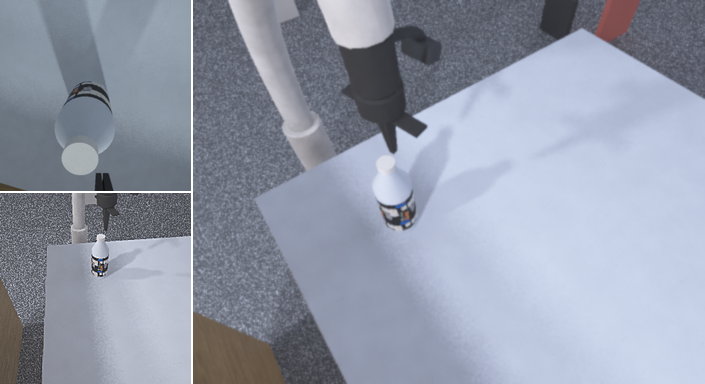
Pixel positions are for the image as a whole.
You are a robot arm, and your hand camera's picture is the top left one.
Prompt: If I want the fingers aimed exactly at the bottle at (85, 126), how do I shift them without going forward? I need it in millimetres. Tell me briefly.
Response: It needs 11 millimeters to the left and 7 millimeters up.

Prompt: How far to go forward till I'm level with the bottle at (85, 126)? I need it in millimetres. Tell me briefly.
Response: Looks like 59 millimeters.

